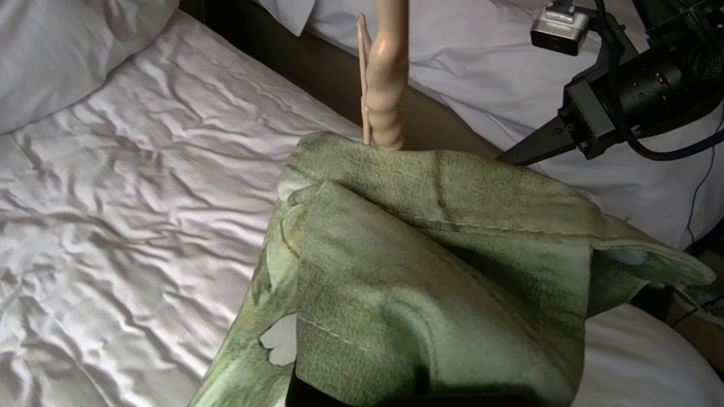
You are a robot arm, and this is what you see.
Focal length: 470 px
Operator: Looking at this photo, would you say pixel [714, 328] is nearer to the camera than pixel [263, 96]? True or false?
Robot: False.
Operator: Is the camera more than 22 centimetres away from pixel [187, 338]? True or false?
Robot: True.
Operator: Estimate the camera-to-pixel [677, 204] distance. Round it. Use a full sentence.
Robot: The camera is separated from pixel [677, 204] by 110 centimetres.
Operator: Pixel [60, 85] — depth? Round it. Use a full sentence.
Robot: Seen from the camera, pixel [60, 85] lies at a depth of 74 centimetres.
